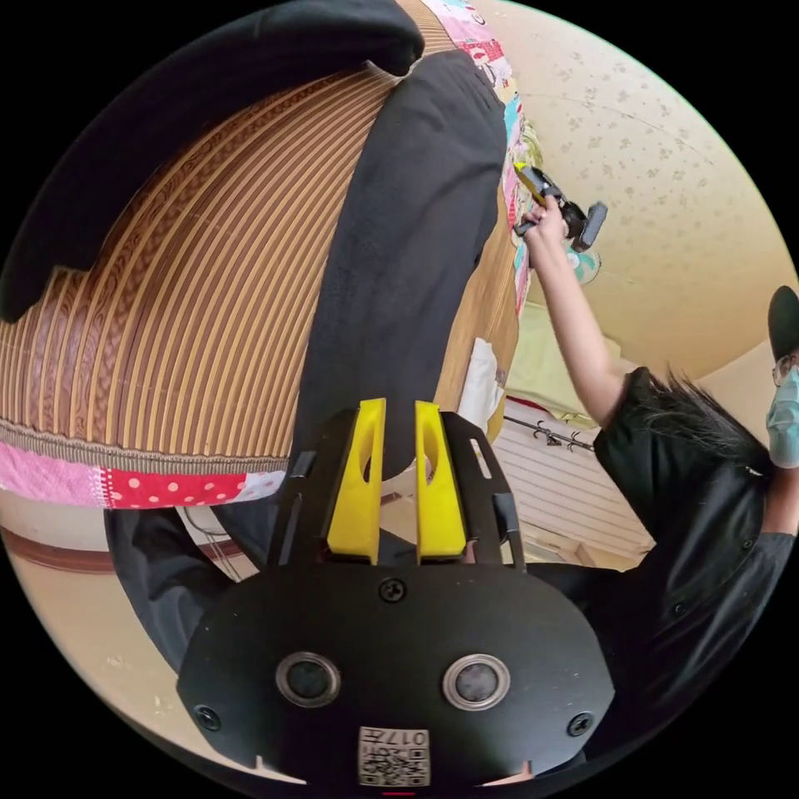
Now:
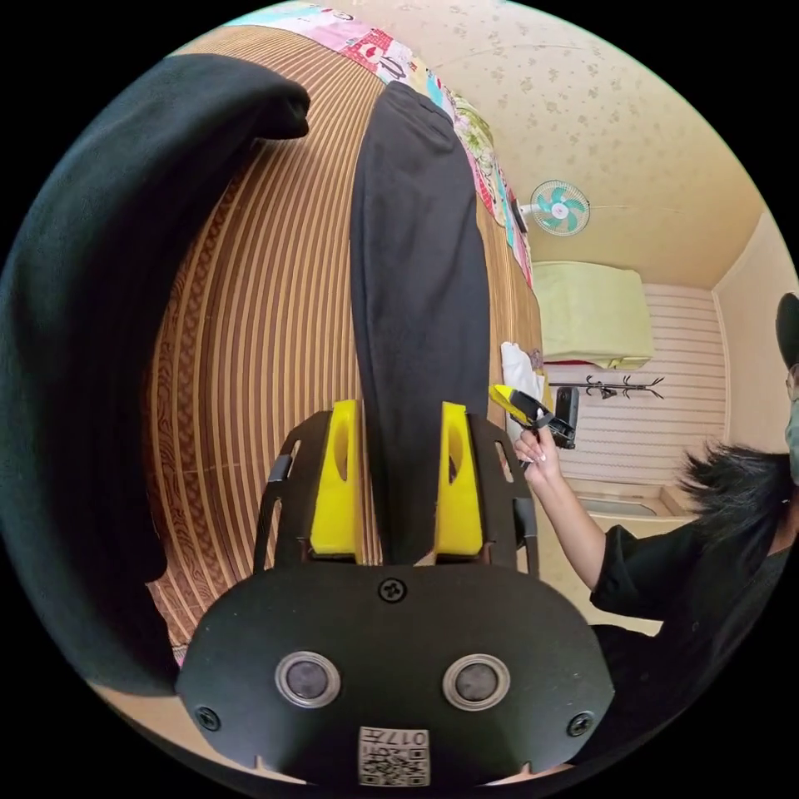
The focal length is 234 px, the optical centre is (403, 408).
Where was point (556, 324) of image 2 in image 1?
[526, 363]
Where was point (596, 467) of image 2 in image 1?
[521, 507]
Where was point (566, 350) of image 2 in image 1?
[527, 390]
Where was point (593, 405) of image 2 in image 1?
[535, 448]
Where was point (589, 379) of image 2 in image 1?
[540, 424]
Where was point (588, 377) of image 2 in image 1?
[540, 421]
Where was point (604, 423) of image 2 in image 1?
[541, 468]
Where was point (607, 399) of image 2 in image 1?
[550, 446]
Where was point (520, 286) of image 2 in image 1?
[509, 306]
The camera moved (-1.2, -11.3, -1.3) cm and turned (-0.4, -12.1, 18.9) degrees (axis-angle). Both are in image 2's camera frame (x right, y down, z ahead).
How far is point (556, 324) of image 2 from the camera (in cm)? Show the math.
In image 1: (526, 363)
Lens distortion: too large to triangulate
Depth: about 185.0 cm
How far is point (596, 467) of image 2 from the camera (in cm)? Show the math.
In image 1: (521, 507)
Lens distortion: too large to triangulate
Depth: about 205.1 cm
